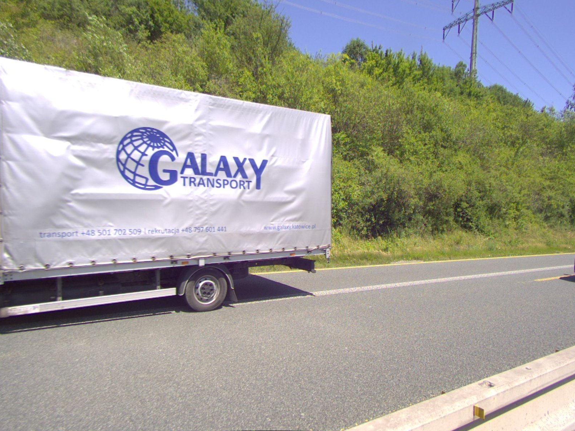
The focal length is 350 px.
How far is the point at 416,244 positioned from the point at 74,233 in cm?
1341

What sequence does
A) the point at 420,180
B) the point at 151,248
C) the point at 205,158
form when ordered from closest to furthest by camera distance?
the point at 151,248 < the point at 205,158 < the point at 420,180

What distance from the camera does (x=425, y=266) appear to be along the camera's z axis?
1142 cm

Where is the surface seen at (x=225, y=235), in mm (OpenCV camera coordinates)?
(-964, 296, 5428)

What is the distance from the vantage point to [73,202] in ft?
15.0

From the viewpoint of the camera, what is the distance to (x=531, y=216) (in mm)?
26027

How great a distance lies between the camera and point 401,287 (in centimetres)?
782

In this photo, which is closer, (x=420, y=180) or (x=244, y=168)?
(x=244, y=168)

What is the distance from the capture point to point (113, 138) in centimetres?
446

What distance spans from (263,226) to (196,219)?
1.14 meters

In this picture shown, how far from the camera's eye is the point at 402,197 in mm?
16578

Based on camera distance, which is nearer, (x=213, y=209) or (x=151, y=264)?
(x=151, y=264)

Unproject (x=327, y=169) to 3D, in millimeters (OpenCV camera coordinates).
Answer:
(723, -795, 6455)

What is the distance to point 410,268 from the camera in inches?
418

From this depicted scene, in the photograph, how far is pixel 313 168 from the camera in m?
6.37

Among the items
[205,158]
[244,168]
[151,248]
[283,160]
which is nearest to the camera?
[151,248]

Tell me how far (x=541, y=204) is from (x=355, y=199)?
27.9 m

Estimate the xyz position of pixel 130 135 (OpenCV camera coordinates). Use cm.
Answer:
(-208, -102, 461)

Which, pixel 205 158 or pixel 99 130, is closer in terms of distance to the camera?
pixel 99 130

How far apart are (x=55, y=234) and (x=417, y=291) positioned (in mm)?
6528

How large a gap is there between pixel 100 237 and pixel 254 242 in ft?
7.35

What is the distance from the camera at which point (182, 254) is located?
5034 mm

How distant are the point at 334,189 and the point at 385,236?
11.0m
